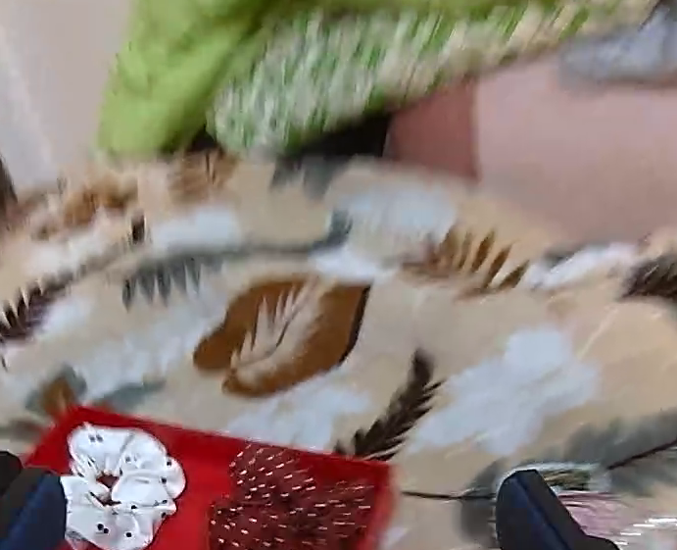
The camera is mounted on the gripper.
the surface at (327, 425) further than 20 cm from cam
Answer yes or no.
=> yes
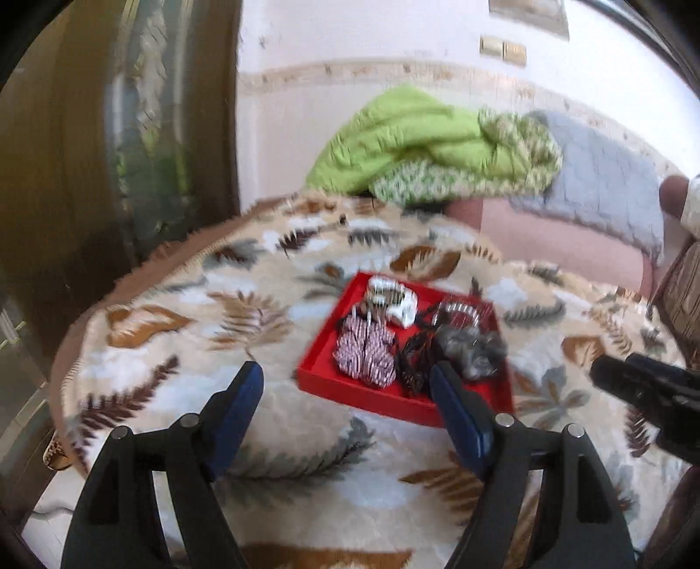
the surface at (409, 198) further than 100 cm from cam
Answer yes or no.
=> no
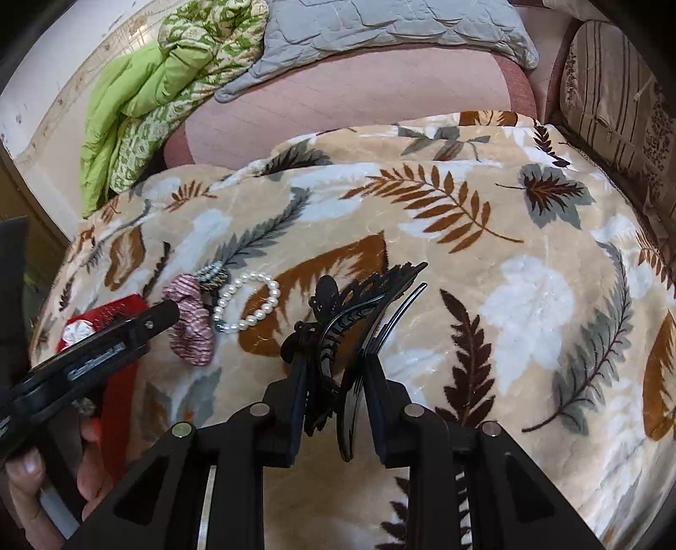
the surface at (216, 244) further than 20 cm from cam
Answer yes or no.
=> yes
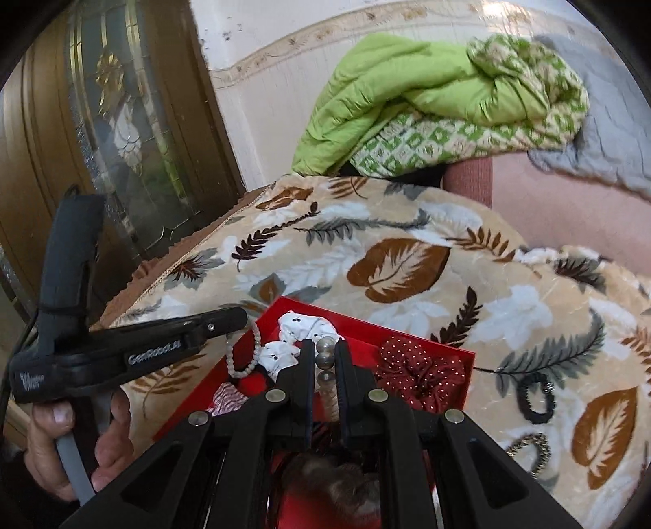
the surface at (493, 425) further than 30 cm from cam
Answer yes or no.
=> no
